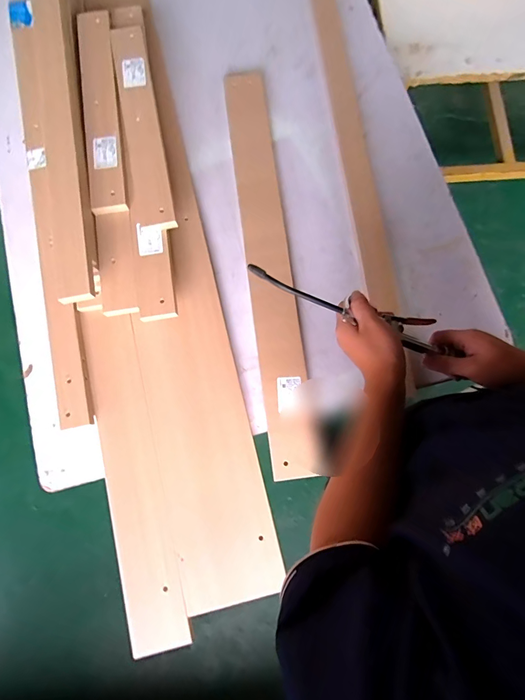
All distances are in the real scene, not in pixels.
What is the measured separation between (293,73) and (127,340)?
0.632 meters

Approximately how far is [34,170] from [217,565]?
75.3cm

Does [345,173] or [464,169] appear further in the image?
[464,169]

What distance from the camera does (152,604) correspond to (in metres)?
0.528

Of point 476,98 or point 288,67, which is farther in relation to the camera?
point 476,98

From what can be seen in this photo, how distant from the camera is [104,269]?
576 millimetres

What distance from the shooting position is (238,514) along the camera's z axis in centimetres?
55.8

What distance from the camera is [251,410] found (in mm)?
601

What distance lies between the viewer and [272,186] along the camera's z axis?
0.665 meters

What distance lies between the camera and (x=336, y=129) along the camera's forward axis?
0.669 metres

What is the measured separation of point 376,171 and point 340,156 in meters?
0.074

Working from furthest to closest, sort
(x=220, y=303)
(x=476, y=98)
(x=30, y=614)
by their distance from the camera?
(x=476, y=98) → (x=30, y=614) → (x=220, y=303)

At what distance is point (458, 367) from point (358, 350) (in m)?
0.130

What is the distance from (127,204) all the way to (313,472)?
538 millimetres

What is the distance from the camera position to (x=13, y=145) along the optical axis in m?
0.686

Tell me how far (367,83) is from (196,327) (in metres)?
0.598

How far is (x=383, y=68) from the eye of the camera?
2.324 ft

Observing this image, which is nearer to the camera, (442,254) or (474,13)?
(442,254)

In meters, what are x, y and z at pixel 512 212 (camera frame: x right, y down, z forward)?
(0.933, -0.513, 1.303)

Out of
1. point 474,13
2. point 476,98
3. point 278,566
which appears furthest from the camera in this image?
point 476,98

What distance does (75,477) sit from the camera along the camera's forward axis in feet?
1.900

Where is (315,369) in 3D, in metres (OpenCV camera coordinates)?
(0.093, 0.034, 0.606)

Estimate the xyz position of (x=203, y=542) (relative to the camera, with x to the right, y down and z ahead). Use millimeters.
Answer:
(-93, 303, 549)
